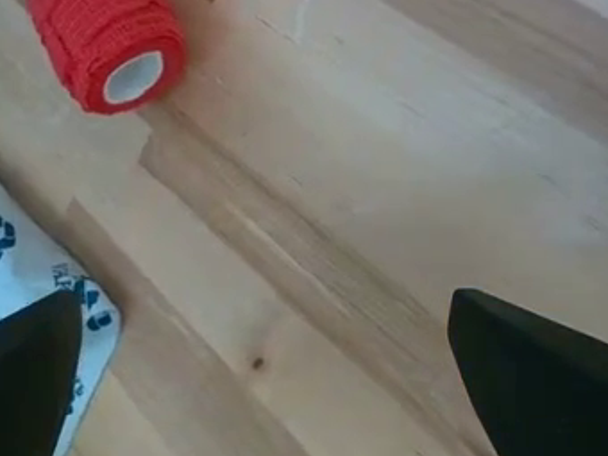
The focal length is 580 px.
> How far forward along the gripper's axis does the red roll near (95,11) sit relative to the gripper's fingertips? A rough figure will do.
~0.06 m
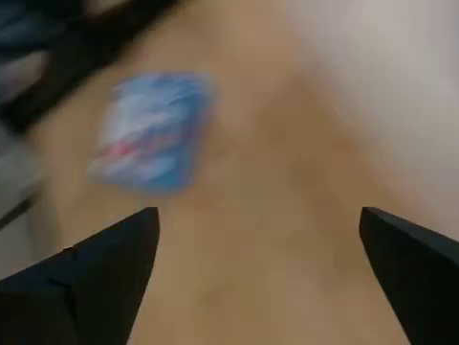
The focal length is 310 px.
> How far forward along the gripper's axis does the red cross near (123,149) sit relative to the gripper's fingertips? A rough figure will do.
~0.32 m
